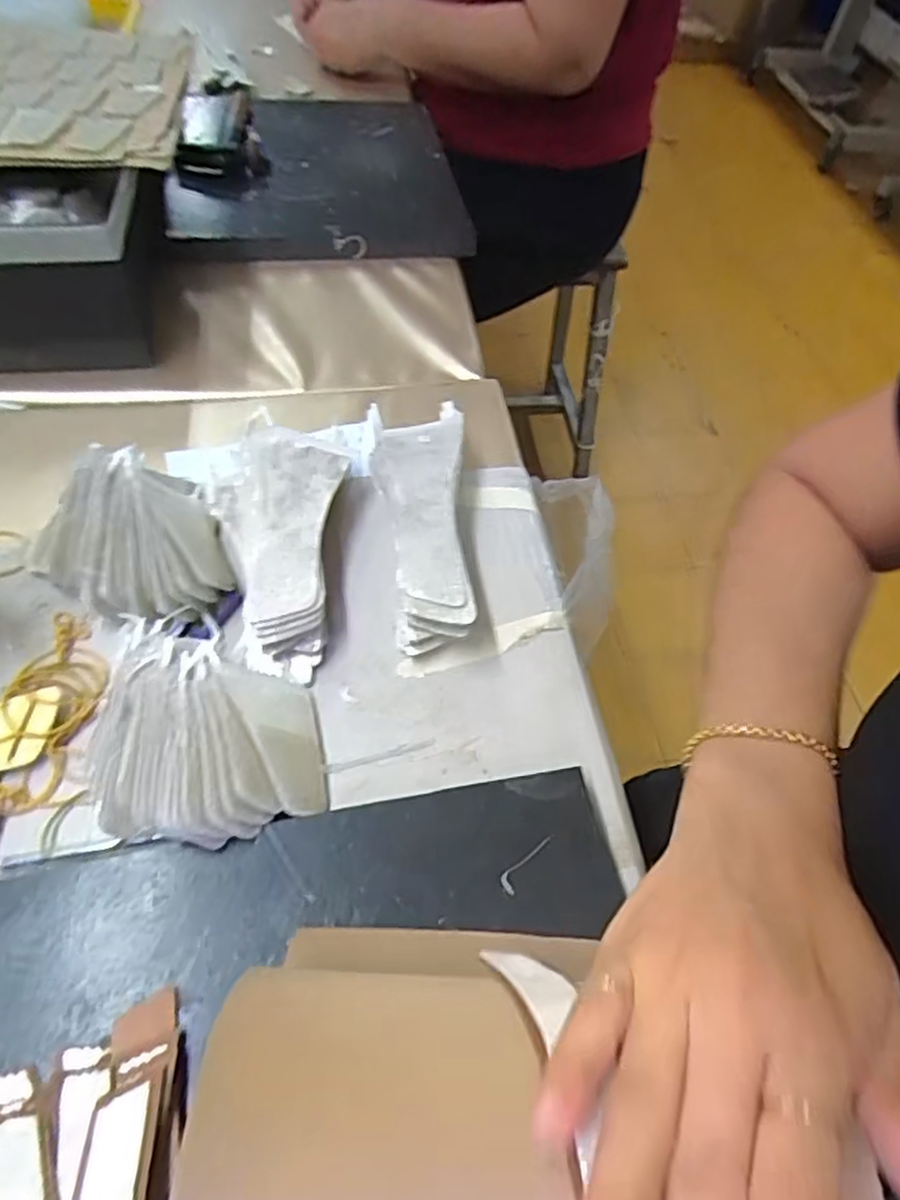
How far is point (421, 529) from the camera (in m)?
0.442
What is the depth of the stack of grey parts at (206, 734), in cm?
36.9
